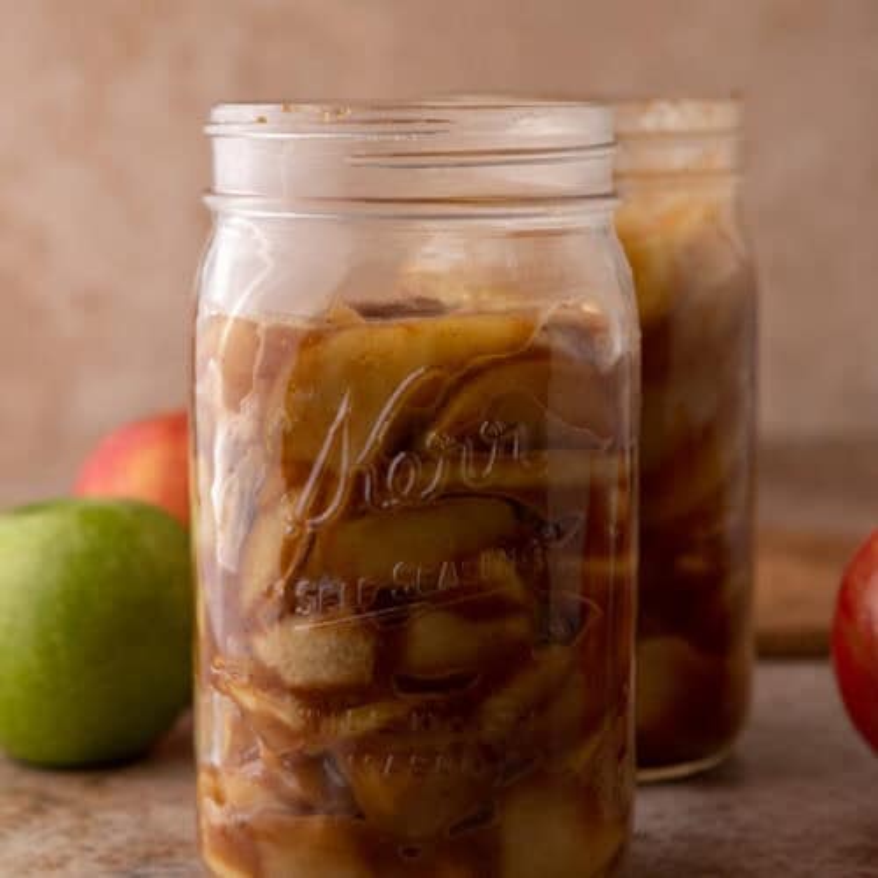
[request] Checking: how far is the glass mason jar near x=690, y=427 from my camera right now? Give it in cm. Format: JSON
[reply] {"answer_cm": 68.6}
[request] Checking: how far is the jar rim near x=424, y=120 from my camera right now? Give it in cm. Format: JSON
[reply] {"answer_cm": 58.4}
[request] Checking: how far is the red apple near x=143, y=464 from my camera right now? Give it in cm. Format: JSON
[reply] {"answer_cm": 83.4}
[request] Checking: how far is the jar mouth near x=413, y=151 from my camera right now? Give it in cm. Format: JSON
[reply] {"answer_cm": 58.6}
